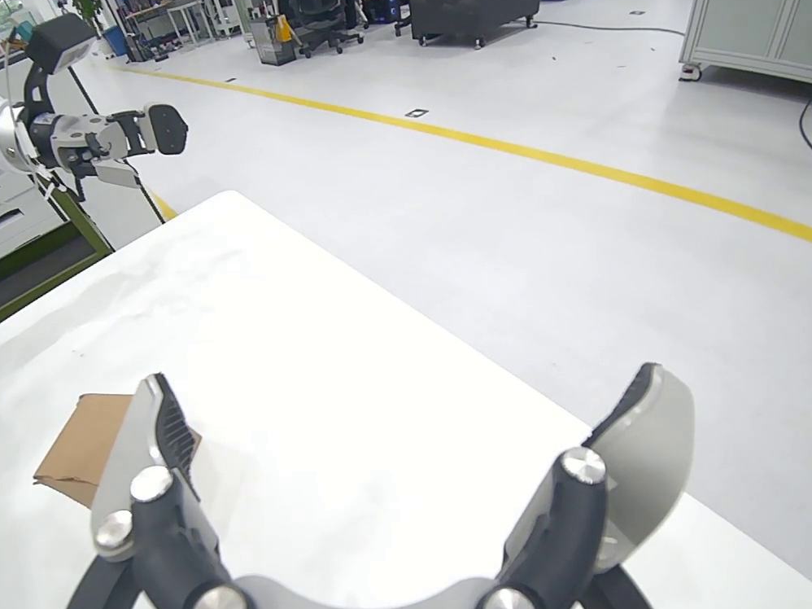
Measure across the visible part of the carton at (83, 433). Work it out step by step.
Real size ≈ 8.6 cm
Opposite edges: (61, 492), (100, 393)
Size in pixels = √((100 − 61)² + (492 − 393)²) = 106 px
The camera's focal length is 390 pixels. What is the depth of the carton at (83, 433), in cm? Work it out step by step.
Distance = focal length × real size ÷ size in pixels = 390 × 8.6 ÷ 106 = 31.6 cm
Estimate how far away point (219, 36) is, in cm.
291.1
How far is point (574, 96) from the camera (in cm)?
213.5
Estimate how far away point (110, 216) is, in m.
1.278
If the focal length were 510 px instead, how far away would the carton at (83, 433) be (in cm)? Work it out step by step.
Distance = focal length × real size ÷ size in pixels = 510 × 8.6 ÷ 106 = 41.4 cm
